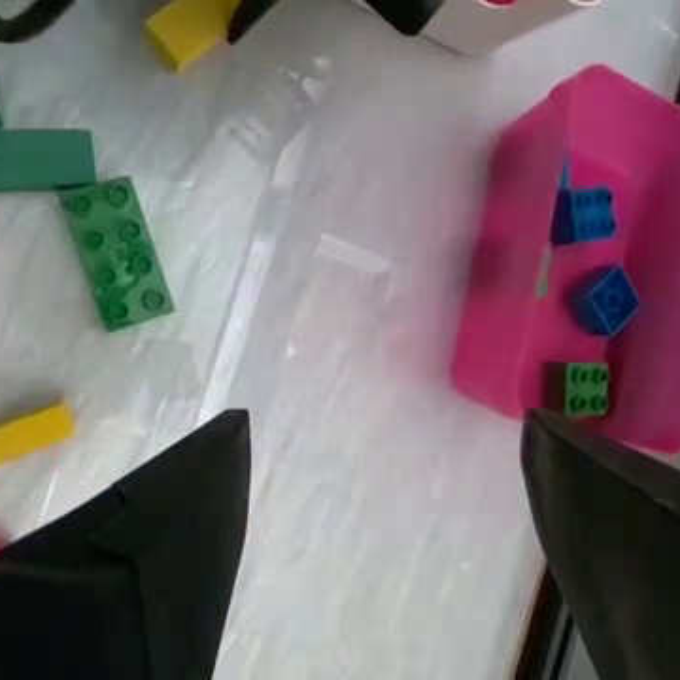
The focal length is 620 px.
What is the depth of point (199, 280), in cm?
30.4
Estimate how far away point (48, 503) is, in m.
0.281
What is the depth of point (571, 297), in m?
0.385
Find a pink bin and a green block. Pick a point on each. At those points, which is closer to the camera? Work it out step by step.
Pink bin: pixel (646, 150), depth ≈ 36.6 cm
Green block: pixel (101, 206), depth ≈ 26.8 cm
Depths: 26.8 < 36.6
Closer: green block
